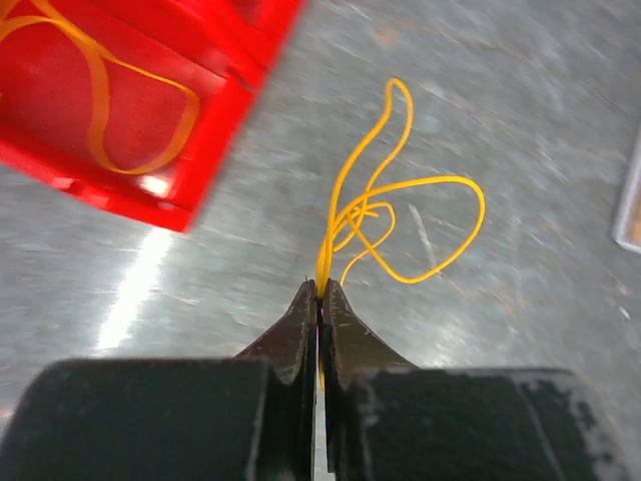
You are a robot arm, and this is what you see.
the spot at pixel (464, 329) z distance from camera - 34.5 cm.
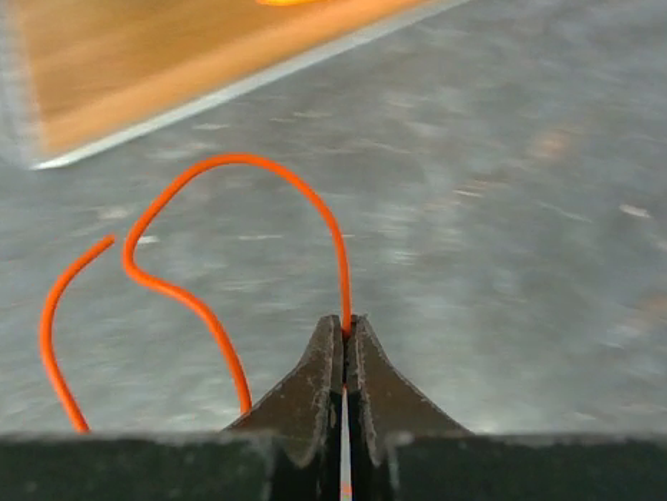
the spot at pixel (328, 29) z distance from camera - 32.4 cm.
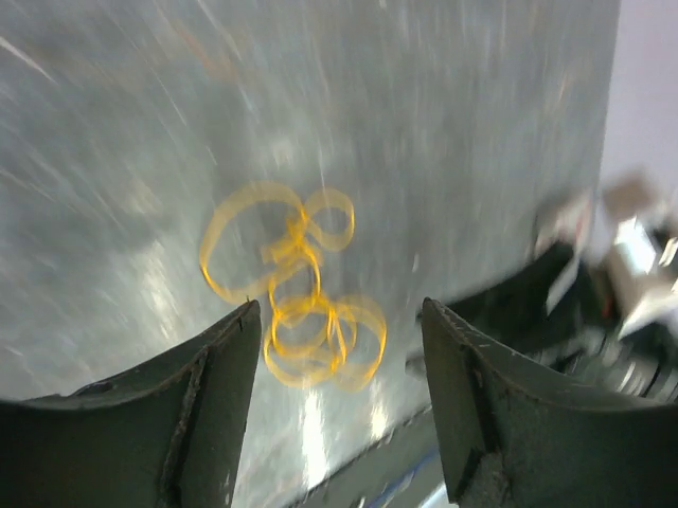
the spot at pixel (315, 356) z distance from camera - 29.6 cm.
